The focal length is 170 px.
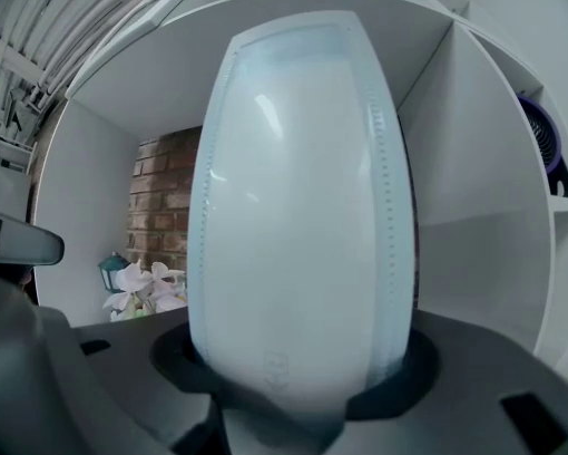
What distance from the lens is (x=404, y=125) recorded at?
262 millimetres

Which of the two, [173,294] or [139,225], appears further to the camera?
[139,225]

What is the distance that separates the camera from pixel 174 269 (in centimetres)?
41.2

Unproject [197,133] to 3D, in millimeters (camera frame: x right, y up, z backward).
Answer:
(-259, 275, -425)

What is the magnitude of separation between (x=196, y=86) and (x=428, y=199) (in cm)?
46.4

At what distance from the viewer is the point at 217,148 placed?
0.197 ft

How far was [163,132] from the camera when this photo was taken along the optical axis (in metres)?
0.36

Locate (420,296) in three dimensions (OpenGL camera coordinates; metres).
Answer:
(0.253, -0.133, -0.251)

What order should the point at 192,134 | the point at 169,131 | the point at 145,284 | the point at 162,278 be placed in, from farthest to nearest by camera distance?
the point at 192,134 → the point at 169,131 → the point at 162,278 → the point at 145,284

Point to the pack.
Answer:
(301, 205)

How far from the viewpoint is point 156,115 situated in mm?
289

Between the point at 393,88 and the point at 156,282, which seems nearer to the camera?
the point at 156,282

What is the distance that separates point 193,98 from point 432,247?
0.53 m

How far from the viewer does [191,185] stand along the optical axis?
0.42m

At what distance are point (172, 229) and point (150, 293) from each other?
1.034 feet

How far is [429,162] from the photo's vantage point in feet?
0.70

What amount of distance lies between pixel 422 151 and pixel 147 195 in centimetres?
70.3

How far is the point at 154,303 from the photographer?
15.0cm
